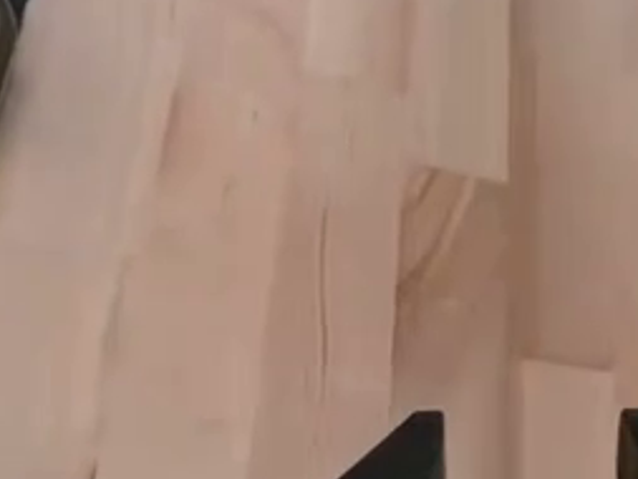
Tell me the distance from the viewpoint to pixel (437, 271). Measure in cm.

32.0 centimetres.

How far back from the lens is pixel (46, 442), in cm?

26.7 centimetres.

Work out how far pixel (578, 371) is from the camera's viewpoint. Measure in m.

0.313 metres.

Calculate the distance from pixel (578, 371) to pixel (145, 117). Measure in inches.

7.6 inches.

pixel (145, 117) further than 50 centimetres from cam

No.

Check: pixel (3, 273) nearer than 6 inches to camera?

No.

